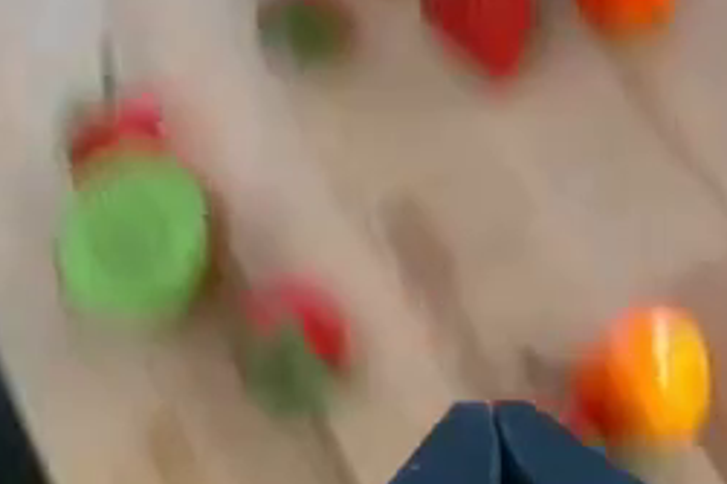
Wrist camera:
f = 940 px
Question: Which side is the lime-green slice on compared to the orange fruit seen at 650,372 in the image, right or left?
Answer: Left

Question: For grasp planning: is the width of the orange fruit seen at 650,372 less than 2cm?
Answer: No

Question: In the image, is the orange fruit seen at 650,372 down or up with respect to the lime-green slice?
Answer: Down

